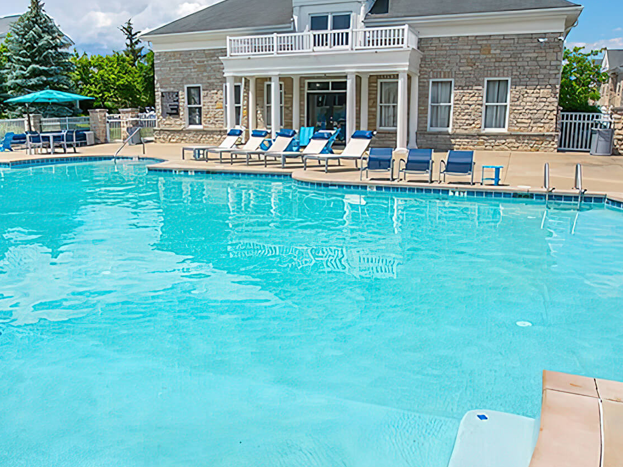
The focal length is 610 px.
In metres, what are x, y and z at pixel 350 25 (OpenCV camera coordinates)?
(1.33, -7.28, 21.47)

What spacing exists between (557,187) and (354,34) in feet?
31.0

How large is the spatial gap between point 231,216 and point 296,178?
12.7 feet

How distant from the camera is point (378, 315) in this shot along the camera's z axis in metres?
6.20

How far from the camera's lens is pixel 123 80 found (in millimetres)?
32999

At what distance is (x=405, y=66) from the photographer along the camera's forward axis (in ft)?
63.1

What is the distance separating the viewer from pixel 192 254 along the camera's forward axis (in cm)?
839

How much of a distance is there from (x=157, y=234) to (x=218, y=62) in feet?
49.1

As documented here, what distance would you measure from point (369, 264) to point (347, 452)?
4368 mm

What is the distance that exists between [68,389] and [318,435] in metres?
1.93

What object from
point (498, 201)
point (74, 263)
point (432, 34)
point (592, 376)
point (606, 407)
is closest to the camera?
point (606, 407)

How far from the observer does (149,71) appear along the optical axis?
3491 centimetres

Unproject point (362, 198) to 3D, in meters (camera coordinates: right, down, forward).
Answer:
(1.05, -0.74, 13.05)

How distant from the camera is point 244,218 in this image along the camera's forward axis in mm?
10822

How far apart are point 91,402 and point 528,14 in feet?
61.8

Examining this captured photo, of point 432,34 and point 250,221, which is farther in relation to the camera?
point 432,34

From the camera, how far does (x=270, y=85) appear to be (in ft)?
74.2

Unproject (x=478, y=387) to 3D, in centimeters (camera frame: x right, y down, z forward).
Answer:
(122, 114, 469)

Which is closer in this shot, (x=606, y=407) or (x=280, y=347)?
(x=606, y=407)

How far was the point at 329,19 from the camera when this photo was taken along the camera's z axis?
21576mm

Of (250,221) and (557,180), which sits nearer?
(250,221)

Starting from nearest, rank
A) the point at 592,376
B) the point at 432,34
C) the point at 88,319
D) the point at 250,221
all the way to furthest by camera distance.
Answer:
1. the point at 592,376
2. the point at 88,319
3. the point at 250,221
4. the point at 432,34

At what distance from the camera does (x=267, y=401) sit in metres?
4.42
